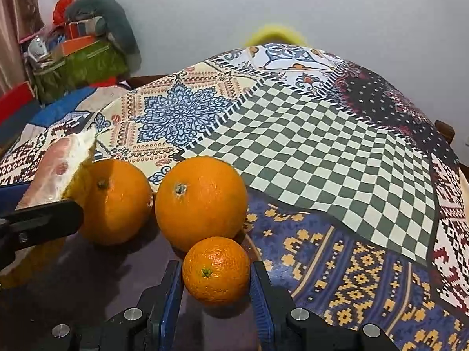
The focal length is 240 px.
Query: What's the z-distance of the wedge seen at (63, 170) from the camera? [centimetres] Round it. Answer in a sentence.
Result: The distance between the lens and the wedge seen at (63, 170) is 12 centimetres.
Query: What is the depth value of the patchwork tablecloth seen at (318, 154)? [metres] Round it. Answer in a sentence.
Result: The patchwork tablecloth seen at (318, 154) is at a depth of 0.23 metres.
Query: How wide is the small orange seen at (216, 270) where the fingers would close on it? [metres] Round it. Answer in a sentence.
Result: In reality, the small orange seen at (216, 270) is 0.03 metres wide.
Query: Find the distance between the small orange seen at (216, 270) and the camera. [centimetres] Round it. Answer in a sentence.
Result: The small orange seen at (216, 270) is at a depth of 11 centimetres.
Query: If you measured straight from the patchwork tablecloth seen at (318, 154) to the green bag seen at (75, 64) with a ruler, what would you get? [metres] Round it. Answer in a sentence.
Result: The 3D distance between the patchwork tablecloth seen at (318, 154) and the green bag seen at (75, 64) comes to 1.43 metres.
